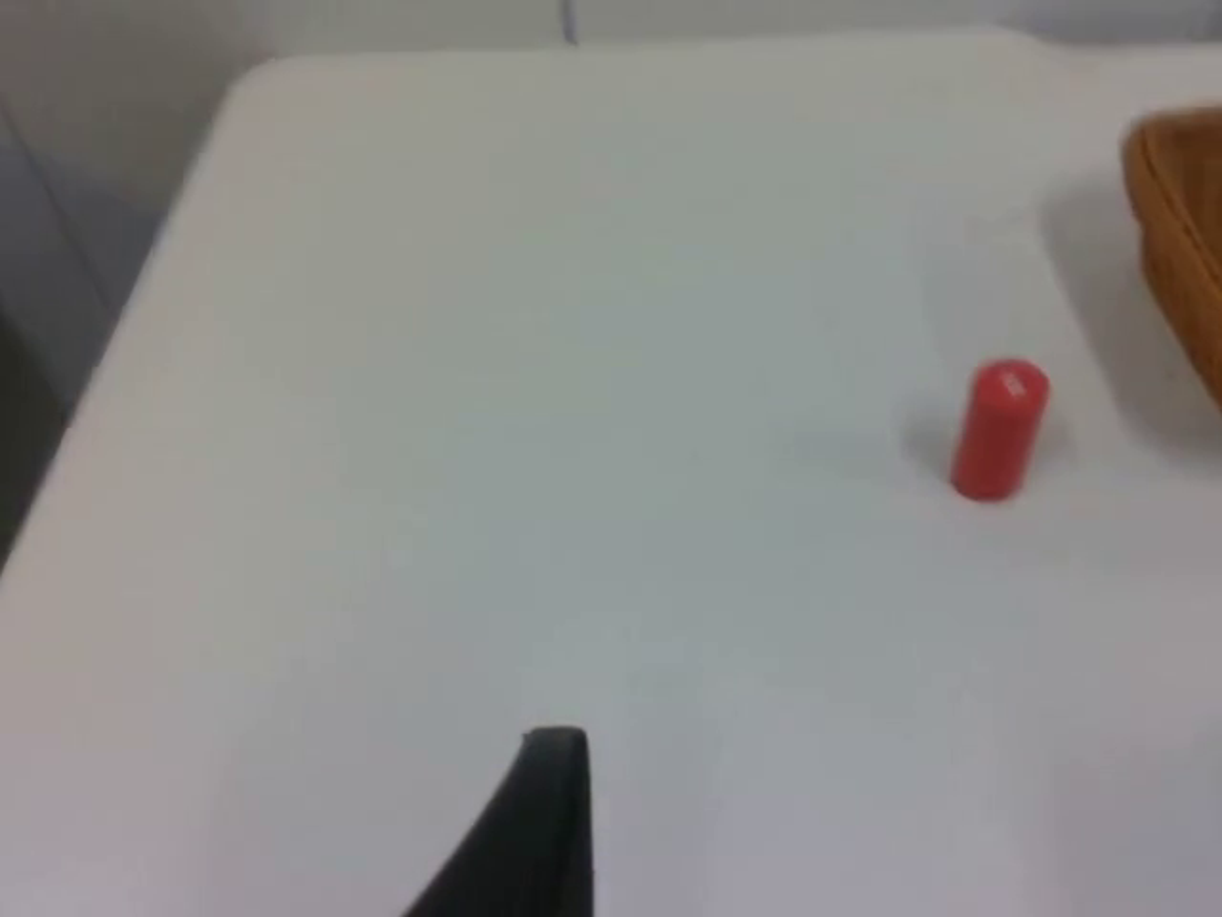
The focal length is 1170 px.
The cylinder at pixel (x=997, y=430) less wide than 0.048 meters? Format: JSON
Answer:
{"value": true}
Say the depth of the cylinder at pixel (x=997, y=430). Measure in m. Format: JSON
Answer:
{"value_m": 0.462}
